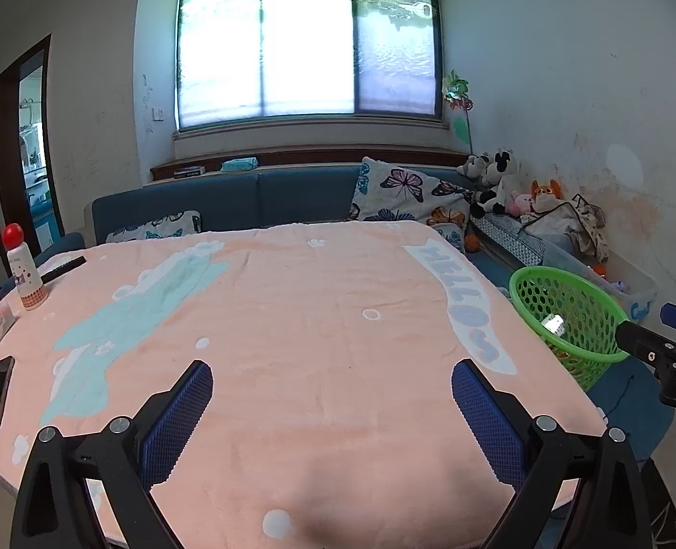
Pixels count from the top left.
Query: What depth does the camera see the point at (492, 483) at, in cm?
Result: Close to 18.0 centimeters.
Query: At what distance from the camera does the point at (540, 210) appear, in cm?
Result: Approximately 105.1 centimeters.
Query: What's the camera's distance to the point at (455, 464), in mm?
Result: It's 204 millimeters away.
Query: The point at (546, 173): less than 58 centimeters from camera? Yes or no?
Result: no
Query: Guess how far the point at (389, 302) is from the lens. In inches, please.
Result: Close to 17.0 inches.
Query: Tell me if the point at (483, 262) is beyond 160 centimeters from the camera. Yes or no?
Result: no
